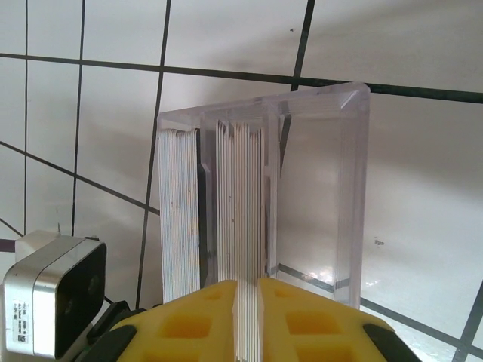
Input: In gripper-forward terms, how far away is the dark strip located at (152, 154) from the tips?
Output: Around 13.4 cm to go.
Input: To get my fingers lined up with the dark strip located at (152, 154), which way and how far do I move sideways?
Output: 6.7 cm to the left or so.
